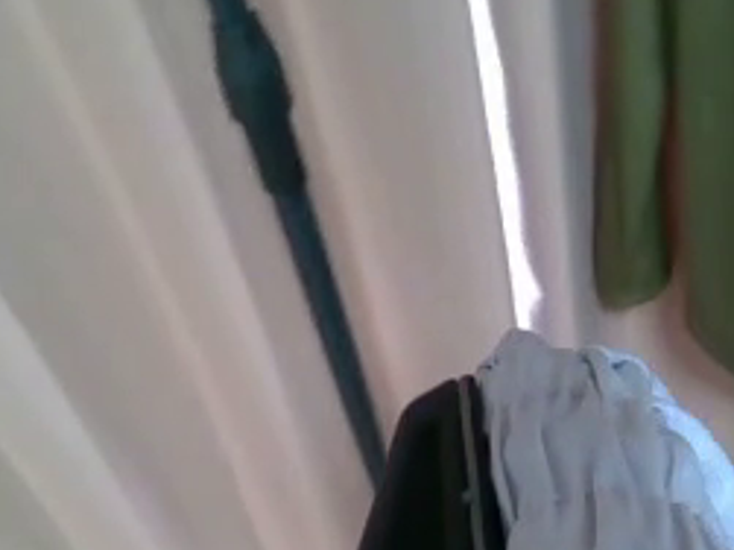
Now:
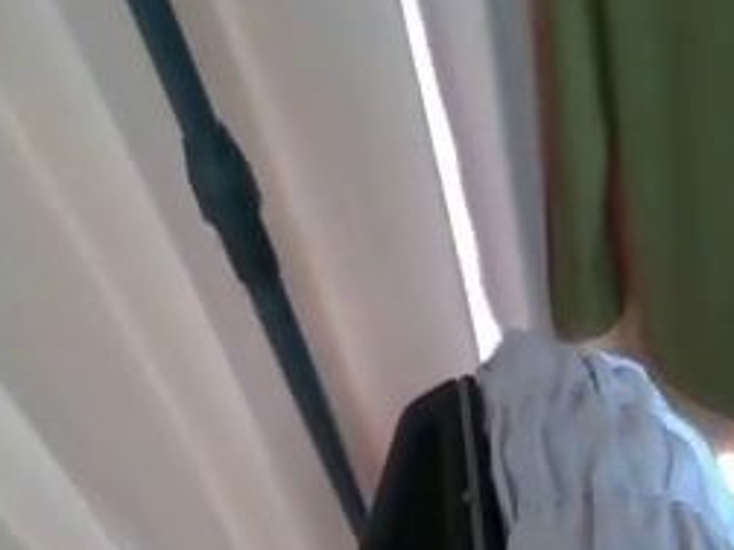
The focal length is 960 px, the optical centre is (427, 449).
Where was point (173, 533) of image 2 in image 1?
[187, 483]
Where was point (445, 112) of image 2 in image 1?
[496, 37]
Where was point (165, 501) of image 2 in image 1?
[179, 448]
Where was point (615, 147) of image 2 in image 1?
[674, 91]
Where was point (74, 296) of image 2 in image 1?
[95, 216]
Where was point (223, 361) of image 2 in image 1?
[247, 299]
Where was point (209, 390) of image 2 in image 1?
[230, 330]
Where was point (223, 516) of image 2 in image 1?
[239, 469]
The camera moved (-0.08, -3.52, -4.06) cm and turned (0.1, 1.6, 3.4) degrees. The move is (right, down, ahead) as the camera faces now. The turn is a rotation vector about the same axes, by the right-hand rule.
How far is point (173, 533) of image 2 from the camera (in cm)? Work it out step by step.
Same point in image 1: (187, 483)
Lens distortion: small
With the camera's turn undone = (187, 483) rotated by (-0.1, -1.6, -3.4) degrees = (161, 500)
Disparity in y = 500 − 533 = -33 px
Pixels from centre = 500 − 449 = 51 px
Depth = (focal length × move down − pixels from centre × move ahead) ÷ disparity = (960 × (-3.52) − 51 × (-4.06)) ÷ (-33) = (-3379.2 − (-207.06)) ÷ (-33) = -3172.14 ÷ (-33) = 96.1 cm
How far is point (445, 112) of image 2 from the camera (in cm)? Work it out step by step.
Same point in image 1: (496, 37)
Lens distortion: small
With the camera's turn undone = (496, 37) rotated by (-0.1, -1.6, -3.4) degrees = (445, 37)
Disparity in y = 37 − 112 = -75 px
Pixels from centre = 37 − 449 = -412 px
Depth = (focal length × move down − pixels from centre × move ahead) ÷ disparity = (960 × (-3.52) − (-412) × (-4.06)) ÷ (-75) = (-3379.2 − 1672.72) ÷ (-75) = -5051.92 ÷ (-75) = 67.4 cm
